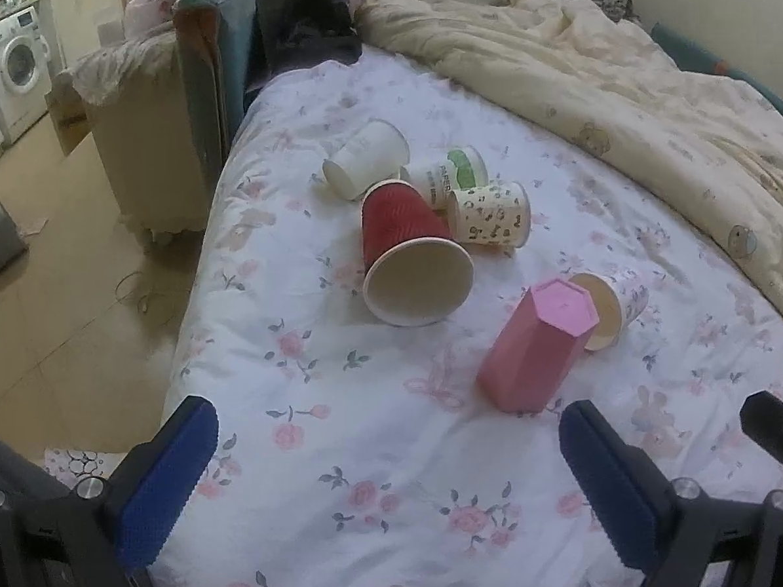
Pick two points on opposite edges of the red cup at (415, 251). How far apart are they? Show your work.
Actual span ~ 7.8 cm
Edges: (363, 253), (466, 251)
Apparent span = sqrt((466 - 363)**2 + (253 - 251)**2) = 103 px
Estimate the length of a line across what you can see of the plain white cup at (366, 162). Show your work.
Actual span ~ 9.8 cm
Edges: (335, 191), (400, 132)
Apparent span = sqrt((400 - 335)**2 + (191 - 132)**2) = 88 px
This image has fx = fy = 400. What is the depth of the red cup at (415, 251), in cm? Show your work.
Depth = focal length * actual span / apparent span = 400 * 7.8 / 103 = 30.3 cm
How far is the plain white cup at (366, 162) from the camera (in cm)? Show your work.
Depth = focal length * actual span / apparent span = 400 * 9.8 / 88 = 44.5 cm
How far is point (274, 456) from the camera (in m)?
0.231
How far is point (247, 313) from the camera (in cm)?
31.0
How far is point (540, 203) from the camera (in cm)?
49.2
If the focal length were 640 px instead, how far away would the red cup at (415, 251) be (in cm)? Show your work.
Depth = focal length * actual span / apparent span = 640 * 7.8 / 103 = 48.5 cm
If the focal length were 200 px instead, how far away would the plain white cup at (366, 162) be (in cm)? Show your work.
Depth = focal length * actual span / apparent span = 200 * 9.8 / 88 = 22.3 cm
